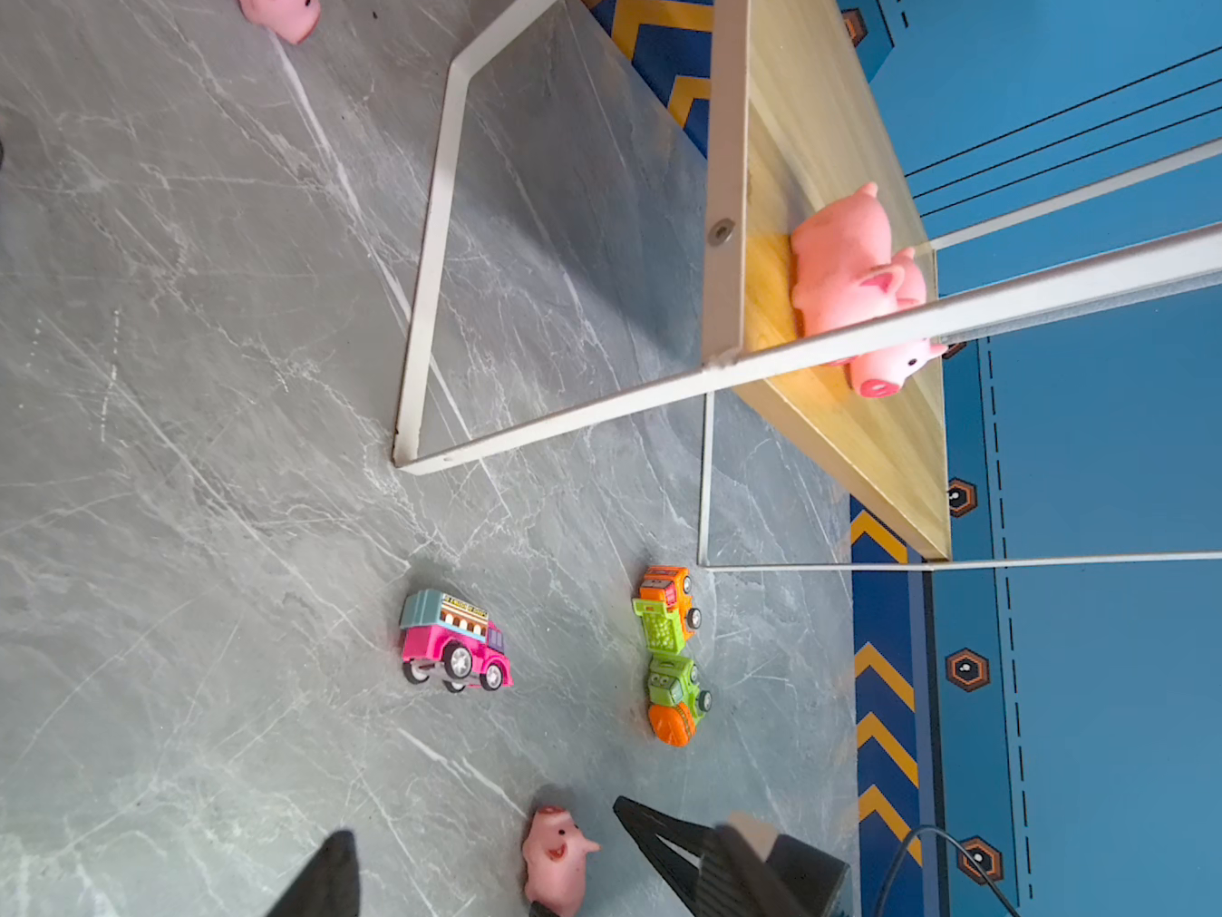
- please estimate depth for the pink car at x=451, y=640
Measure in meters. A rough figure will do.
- 0.26 m
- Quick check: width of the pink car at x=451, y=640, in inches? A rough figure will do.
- 2 in
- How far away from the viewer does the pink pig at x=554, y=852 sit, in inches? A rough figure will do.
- 12 in
